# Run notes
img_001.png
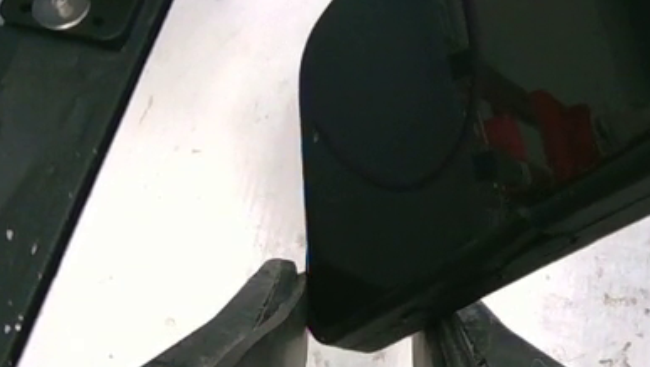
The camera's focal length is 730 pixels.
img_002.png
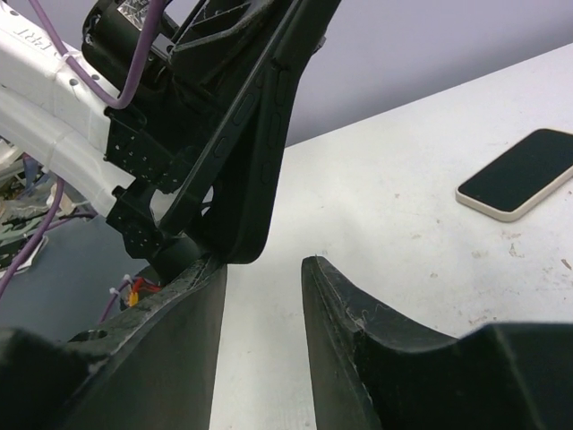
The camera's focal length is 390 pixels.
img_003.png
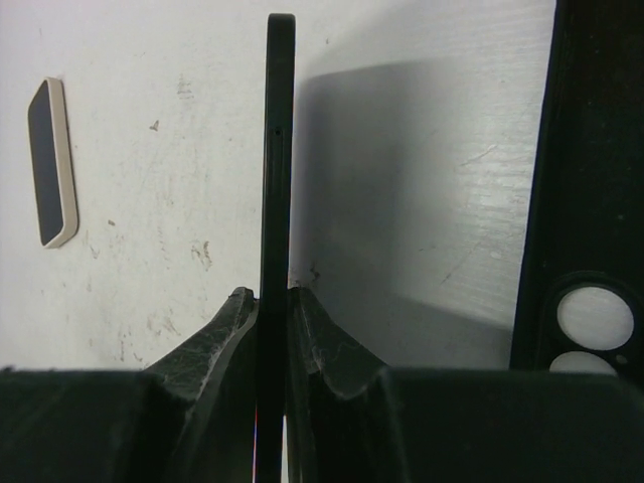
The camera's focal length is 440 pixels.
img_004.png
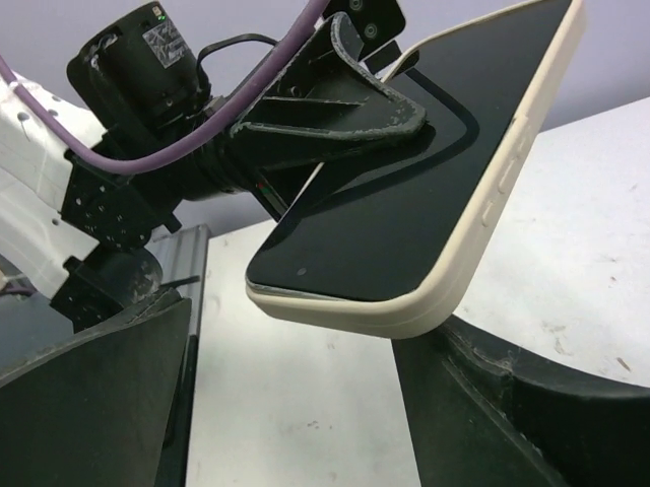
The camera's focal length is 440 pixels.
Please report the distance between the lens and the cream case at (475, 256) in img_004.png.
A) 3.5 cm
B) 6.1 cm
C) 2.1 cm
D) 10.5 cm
D
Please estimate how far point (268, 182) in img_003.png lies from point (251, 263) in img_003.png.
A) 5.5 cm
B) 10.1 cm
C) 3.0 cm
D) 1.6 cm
B
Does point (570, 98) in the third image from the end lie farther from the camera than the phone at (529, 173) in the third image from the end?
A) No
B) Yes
B
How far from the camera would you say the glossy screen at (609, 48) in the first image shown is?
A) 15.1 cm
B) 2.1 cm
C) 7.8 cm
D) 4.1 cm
C
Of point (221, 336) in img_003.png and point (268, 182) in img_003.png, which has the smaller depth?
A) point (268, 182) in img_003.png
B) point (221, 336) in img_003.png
B
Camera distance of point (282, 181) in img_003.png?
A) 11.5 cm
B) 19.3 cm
A
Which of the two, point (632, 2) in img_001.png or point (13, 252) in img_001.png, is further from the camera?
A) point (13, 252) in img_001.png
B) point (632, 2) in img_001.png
A
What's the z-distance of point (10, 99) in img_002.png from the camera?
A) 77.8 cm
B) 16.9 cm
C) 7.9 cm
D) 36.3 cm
D
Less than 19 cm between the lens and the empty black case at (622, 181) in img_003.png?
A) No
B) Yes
B
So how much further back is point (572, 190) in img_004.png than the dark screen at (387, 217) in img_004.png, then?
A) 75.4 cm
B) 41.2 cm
B
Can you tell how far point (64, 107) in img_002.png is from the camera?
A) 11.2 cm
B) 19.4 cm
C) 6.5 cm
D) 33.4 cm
D
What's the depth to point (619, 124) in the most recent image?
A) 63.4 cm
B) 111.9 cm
A
